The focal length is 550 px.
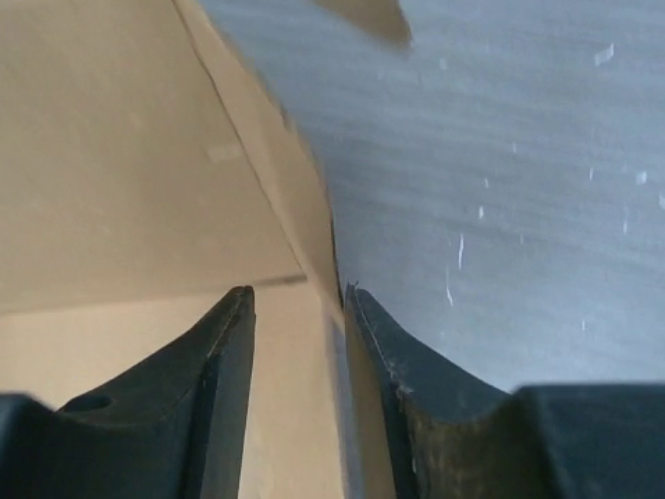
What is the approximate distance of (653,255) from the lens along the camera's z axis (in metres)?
0.30

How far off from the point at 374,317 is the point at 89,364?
27.7cm

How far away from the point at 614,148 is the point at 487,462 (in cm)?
30.8

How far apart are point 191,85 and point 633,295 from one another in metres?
0.27

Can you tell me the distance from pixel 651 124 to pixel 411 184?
5.25 inches

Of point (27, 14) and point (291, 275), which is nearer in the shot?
point (27, 14)

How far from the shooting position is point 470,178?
1.037ft

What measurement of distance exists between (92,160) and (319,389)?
7.58 inches

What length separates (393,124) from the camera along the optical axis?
0.32 m

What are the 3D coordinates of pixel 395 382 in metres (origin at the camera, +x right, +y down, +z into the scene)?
(0.009, 0.020, 0.083)

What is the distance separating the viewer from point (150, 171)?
175 mm

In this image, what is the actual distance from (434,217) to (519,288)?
0.06 metres

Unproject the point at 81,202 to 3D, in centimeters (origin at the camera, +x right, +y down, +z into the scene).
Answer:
(-9.0, -1.7, 18.9)

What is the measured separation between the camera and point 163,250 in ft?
0.81

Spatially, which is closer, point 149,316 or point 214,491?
point 214,491

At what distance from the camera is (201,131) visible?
0.514ft

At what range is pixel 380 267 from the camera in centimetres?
32.1

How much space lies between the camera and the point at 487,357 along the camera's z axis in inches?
12.20

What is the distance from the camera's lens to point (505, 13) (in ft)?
1.04

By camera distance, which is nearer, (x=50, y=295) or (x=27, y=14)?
(x=27, y=14)

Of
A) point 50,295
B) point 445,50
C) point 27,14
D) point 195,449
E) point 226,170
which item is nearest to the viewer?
point 195,449

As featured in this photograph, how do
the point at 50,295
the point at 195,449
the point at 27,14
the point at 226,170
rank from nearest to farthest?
the point at 195,449 < the point at 27,14 < the point at 226,170 < the point at 50,295

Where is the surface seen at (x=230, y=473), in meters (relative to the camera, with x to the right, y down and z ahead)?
(-0.019, 0.042, 0.102)
